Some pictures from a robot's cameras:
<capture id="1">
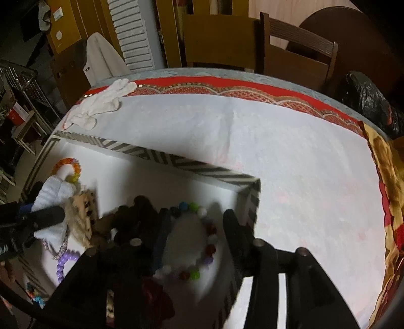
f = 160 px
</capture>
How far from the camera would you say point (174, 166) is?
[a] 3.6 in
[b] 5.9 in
[b]
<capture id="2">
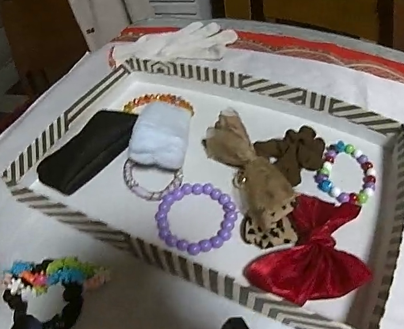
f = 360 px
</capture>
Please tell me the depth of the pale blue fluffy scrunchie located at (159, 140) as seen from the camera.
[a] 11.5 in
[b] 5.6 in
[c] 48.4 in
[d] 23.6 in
[a]
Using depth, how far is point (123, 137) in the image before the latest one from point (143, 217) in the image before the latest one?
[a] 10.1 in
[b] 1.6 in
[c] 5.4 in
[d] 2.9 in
[c]
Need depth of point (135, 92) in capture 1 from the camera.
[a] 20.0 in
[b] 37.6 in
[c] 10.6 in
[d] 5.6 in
[c]
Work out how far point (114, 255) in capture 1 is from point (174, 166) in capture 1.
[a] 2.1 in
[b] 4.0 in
[b]
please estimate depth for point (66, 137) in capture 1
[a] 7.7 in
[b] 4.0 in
[a]
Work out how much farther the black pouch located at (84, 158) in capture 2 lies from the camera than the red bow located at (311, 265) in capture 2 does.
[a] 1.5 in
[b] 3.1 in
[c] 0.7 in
[b]
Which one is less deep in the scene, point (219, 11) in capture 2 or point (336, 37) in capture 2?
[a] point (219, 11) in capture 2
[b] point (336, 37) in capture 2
[b]
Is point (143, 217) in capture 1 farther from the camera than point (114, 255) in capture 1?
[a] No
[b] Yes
[b]
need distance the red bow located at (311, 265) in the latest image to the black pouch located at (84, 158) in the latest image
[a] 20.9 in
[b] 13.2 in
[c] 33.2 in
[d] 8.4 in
[d]
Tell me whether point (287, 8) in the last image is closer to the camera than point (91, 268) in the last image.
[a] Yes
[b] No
[b]
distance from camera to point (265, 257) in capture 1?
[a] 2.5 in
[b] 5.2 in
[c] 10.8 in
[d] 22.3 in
[a]
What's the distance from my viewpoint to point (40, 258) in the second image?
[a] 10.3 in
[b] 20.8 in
[a]
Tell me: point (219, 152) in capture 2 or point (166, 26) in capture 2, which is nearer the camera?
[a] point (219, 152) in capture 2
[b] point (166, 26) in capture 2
[a]
